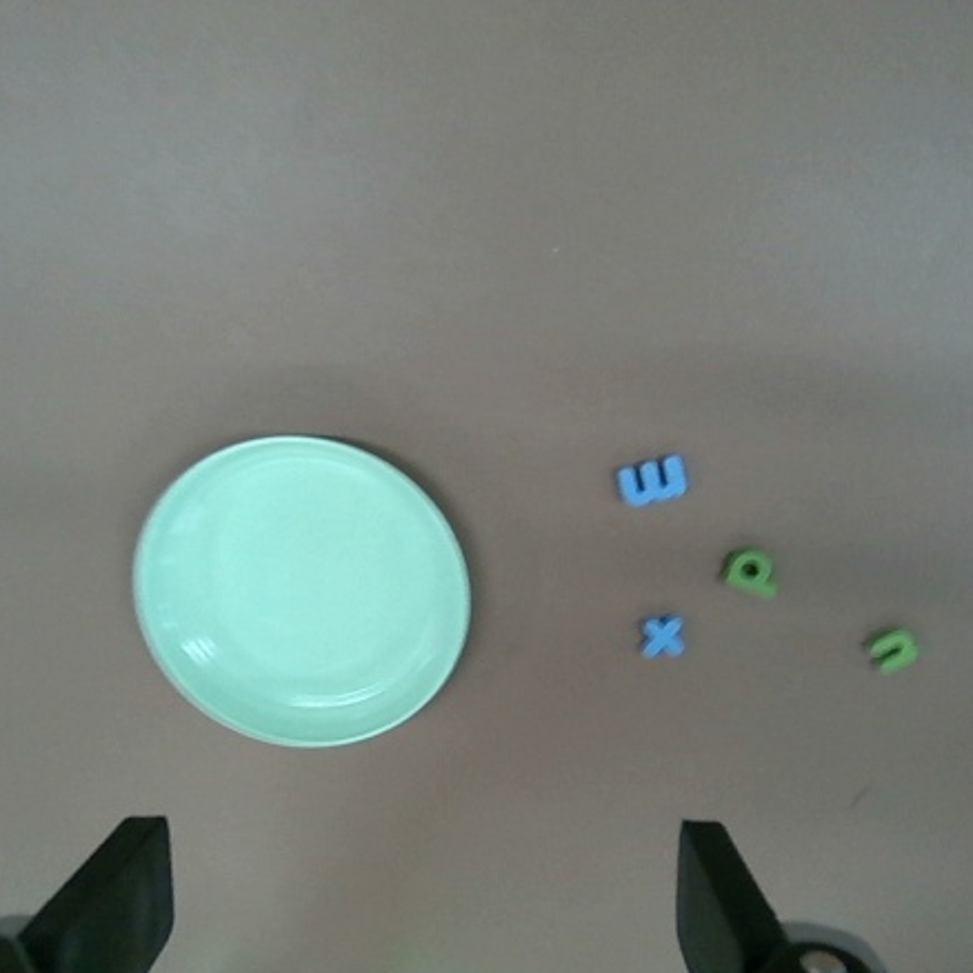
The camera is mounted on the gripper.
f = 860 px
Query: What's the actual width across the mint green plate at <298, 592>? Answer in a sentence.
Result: The width of the mint green plate at <298, 592> is 20.1 cm.
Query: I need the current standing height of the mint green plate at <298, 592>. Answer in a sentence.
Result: The mint green plate at <298, 592> rises 2.2 cm from the table.
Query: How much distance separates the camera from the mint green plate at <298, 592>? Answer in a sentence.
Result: The mint green plate at <298, 592> sits 53.8 cm from the camera.
